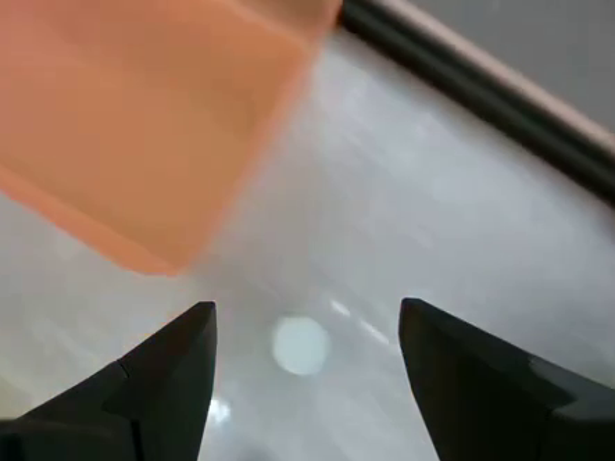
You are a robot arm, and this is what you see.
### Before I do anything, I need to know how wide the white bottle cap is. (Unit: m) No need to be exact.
The white bottle cap is roughly 0.03 m across.

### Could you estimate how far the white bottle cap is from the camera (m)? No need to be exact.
From the viewpoint of this photo, the white bottle cap is 0.27 m away.

